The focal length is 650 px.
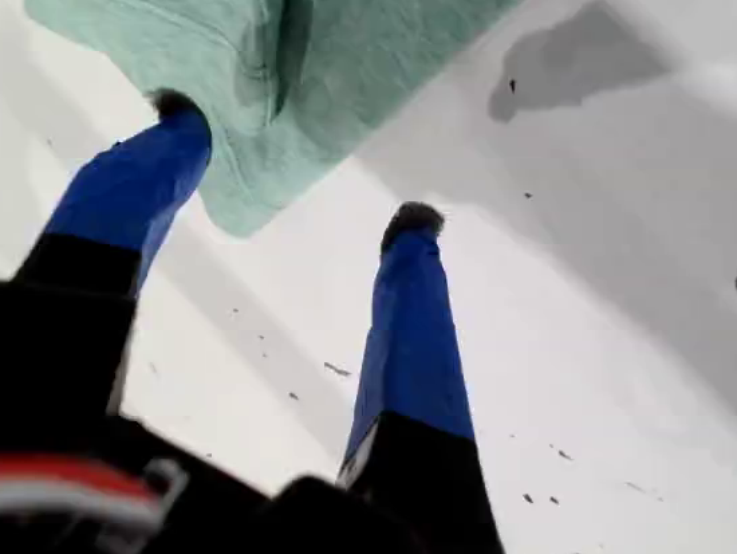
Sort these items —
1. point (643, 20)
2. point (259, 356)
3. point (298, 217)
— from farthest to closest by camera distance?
point (259, 356) → point (298, 217) → point (643, 20)

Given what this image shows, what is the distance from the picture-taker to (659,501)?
20.2 cm

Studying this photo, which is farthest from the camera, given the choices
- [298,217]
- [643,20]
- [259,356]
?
[259,356]

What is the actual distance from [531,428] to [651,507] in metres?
0.043

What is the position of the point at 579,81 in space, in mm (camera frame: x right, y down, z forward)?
(49, -46, 154)

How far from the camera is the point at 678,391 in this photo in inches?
7.06

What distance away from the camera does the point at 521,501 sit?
0.789 ft

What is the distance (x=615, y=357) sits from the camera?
0.186 m

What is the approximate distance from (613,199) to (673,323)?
37 mm

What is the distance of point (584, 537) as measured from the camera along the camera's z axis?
0.753 ft

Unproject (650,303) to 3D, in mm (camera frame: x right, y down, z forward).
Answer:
(74, 7, 171)

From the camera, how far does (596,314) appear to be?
0.598ft

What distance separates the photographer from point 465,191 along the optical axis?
0.187m

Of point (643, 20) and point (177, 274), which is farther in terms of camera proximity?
point (177, 274)

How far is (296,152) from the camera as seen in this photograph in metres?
0.211

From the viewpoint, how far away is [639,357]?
0.181 metres

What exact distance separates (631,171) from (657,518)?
0.117 m

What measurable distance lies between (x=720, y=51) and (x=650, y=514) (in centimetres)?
14.3

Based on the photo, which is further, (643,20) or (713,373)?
(713,373)

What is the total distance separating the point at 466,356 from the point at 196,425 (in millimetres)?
213

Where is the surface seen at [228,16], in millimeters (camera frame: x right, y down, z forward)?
(-39, -72, 186)
